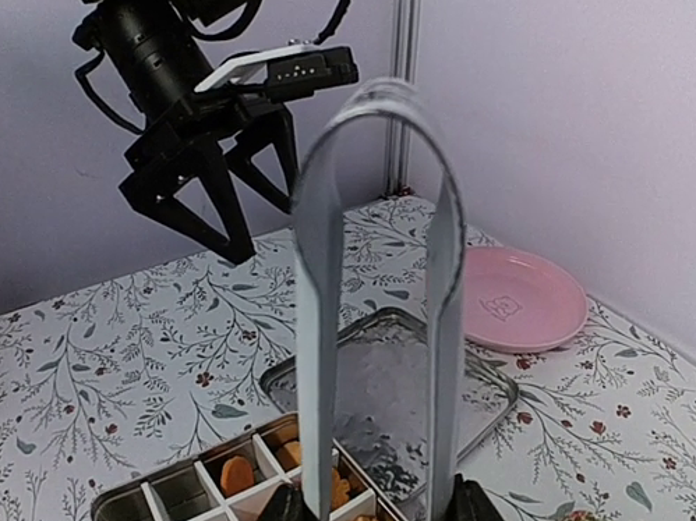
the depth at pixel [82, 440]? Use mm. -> 363 mm
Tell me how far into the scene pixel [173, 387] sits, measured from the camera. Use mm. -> 429 mm
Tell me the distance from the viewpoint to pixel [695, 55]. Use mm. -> 376 mm
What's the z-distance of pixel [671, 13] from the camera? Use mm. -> 382 mm
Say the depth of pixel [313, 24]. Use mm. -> 644 mm
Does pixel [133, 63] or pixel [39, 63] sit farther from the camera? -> pixel [39, 63]
